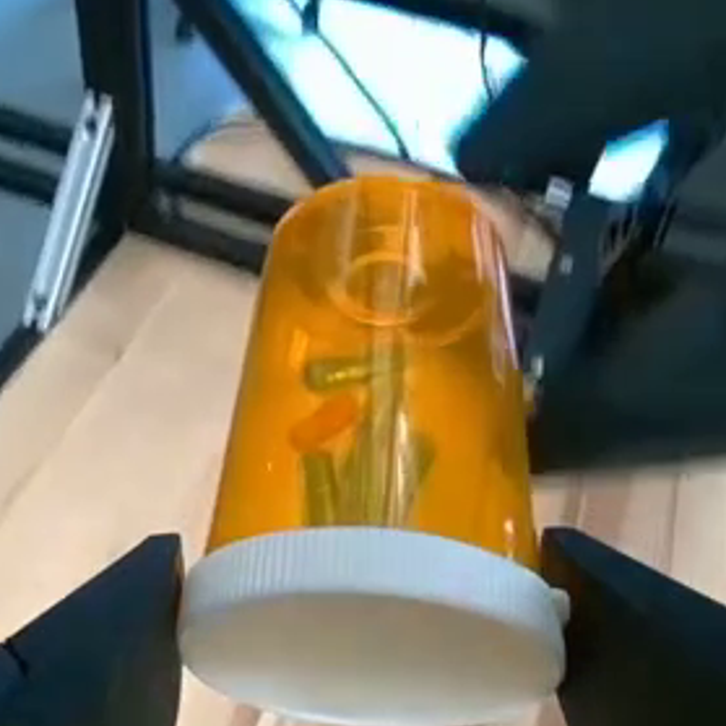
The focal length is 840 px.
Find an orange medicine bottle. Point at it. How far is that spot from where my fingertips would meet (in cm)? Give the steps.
Where the fingertips would meet: pixel (371, 563), depth: about 10.9 cm
Orange medicine bottle: pixel (373, 615), depth: about 8.7 cm
Ahead = object depth - fingertip depth = 8.7 - 10.9 = -2.2 cm
Right of the fingertips: about -0.2 cm
Down from the fingertips: about 0.2 cm
Distance = sqrt(ahead^2 + right^2 + down^2) = sqrt((-2.2)^2 + (-0.2)^2 + 0.2^2) = 2.2 cm
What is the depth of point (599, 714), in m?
0.087
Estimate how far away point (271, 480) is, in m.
0.098
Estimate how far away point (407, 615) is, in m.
0.087
